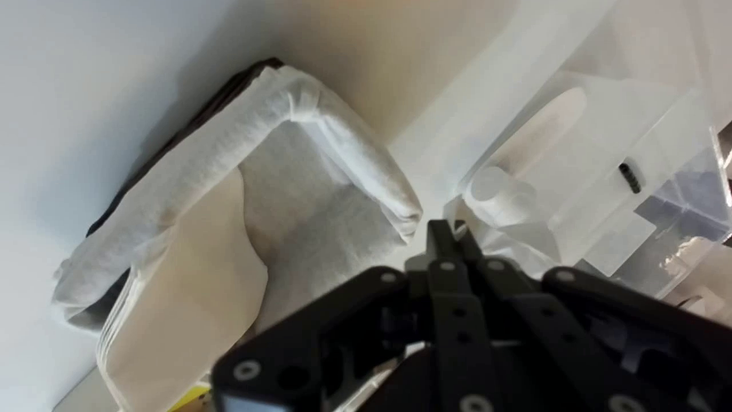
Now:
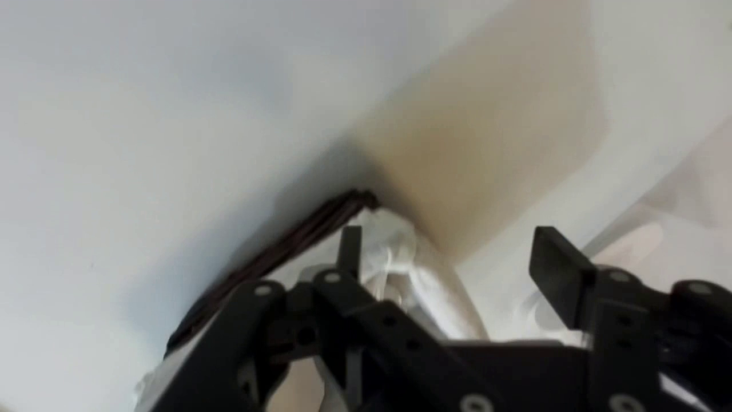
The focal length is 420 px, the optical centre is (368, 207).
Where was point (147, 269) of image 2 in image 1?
[51, 166]
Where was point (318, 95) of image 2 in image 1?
out of view
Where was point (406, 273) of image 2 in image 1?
[313, 121]
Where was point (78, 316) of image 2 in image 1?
out of view
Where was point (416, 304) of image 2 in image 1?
[348, 184]
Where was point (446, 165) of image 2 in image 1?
[358, 32]
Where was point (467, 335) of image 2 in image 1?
[391, 190]
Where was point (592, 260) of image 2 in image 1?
[520, 131]
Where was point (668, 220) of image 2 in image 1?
[590, 87]
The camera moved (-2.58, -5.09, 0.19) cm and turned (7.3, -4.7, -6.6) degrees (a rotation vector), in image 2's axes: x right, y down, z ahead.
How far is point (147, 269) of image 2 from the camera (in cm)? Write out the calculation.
In image 1: (51, 166)
Lens distortion: small
With the camera's turn undone = (51, 166) rotated by (-7.3, 4.7, 6.6) degrees = (108, 188)
Shift in y = 188 - 269 = -81 px
Pixels from centre = 188 - 207 = -19 px
Depth = (focal length × move down - pixels from centre × move ahead) / shift = (420 × (-5.09) - (-19) × 0.19) / (-81) = (-2137.8 - (-3.61)) / (-81) = -2134.19 / (-81) = 26.3 cm
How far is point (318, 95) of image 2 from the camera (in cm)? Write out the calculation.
In image 1: out of view, so can't triangulate
Depth ≈ 24.2 cm
